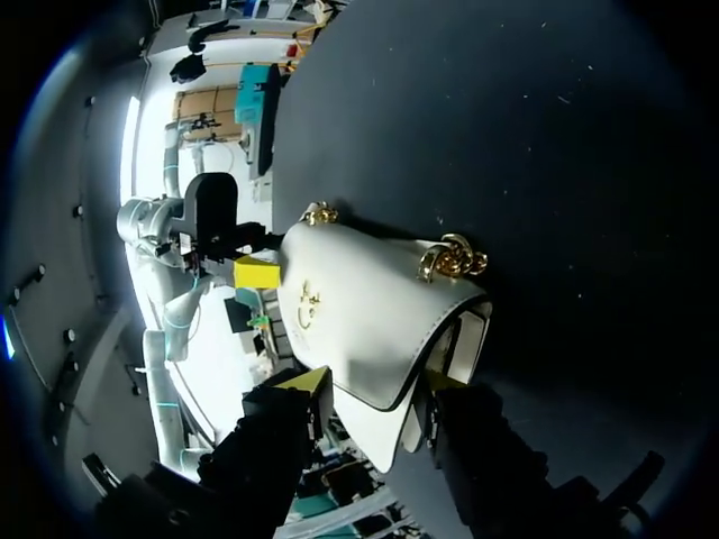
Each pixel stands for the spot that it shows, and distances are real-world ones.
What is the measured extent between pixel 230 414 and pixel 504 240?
16.249 feet

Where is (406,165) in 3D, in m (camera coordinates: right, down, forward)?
(0.023, -0.078, 0.150)

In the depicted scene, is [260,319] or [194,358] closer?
[260,319]

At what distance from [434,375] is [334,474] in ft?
5.37

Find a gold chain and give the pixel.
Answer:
(453, 258)

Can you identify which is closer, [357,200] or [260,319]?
[357,200]

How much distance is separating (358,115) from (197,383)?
4.35 m

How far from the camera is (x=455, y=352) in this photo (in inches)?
4.37

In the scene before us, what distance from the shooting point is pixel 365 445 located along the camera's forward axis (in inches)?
5.63

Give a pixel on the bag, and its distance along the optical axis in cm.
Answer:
(360, 327), 11.9 cm

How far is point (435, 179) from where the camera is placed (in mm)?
131

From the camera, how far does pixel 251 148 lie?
1.32 metres

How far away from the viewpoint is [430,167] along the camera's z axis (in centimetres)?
13.2

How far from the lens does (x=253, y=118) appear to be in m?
1.10

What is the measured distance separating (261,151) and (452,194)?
1320 mm

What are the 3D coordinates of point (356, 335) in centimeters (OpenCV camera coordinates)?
(-0.8, 2.9, 11.9)

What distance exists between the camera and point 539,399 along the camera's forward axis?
0.09m

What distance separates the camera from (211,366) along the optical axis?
2956 millimetres
